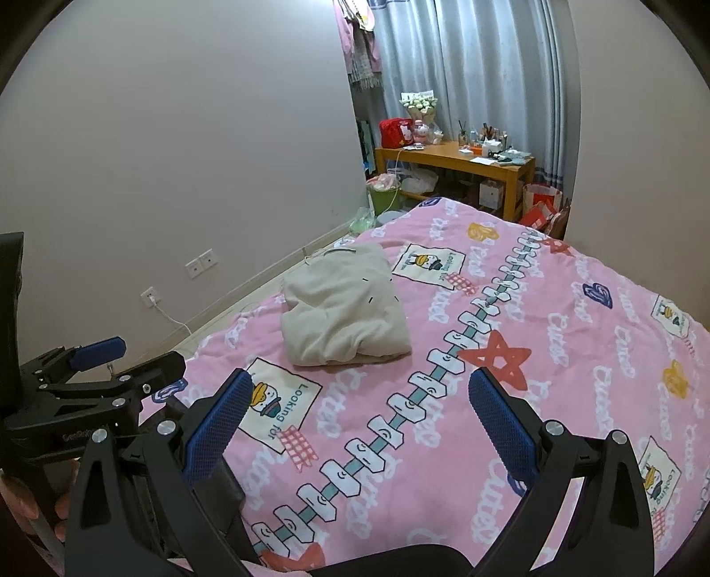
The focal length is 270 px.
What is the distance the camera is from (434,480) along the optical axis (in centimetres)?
37.9

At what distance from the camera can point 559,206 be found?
1.441 m

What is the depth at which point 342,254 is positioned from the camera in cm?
67.7

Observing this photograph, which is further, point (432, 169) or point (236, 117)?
point (432, 169)

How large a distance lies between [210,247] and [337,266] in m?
0.989

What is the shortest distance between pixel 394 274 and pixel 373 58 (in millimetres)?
2299

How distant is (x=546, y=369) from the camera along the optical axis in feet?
1.532

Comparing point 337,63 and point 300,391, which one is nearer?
point 300,391

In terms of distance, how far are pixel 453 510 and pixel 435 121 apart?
8.170 feet

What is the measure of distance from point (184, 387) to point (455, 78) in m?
2.537

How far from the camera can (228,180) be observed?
1.193m

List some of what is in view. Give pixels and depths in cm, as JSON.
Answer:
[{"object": "desk", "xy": [453, 162], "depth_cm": 159.8}]

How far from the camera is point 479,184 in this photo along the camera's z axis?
5.609 ft

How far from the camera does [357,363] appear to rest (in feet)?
1.803

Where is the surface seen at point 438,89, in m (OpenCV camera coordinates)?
(0.674, -1.724, 1.769)

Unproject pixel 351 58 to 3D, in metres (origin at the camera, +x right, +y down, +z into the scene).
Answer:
(-0.053, -1.965, 1.667)

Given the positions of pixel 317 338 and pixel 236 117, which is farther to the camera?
pixel 236 117

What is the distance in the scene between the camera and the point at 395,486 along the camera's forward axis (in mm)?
380
